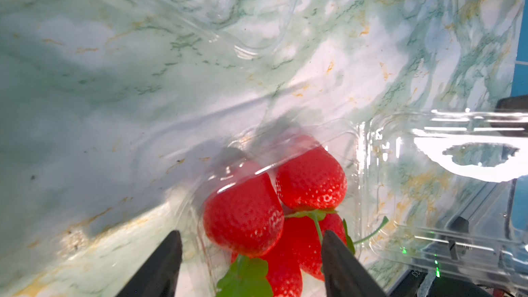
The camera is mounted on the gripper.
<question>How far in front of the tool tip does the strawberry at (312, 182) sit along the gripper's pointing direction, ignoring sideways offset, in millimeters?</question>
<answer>35 mm.</answer>
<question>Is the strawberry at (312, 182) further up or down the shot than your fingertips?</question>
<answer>In the shot, the strawberry at (312, 182) appears further up.</answer>
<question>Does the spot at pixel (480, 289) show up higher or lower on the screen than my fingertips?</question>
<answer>The spot at pixel (480, 289) is lower in the picture.</answer>
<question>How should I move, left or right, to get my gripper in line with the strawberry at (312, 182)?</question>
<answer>Going by the photo, right.</answer>
